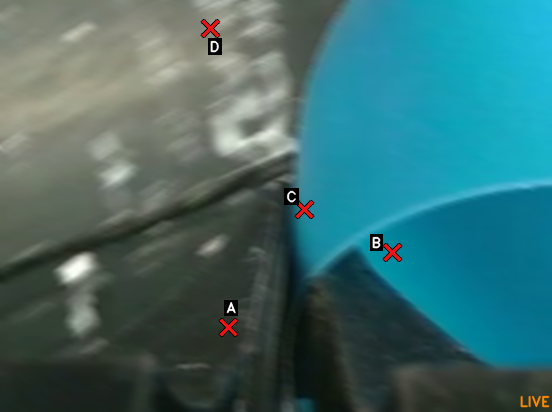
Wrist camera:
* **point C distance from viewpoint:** 0.118 m
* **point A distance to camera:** 0.089 m
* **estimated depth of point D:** 0.425 m
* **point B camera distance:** 0.156 m
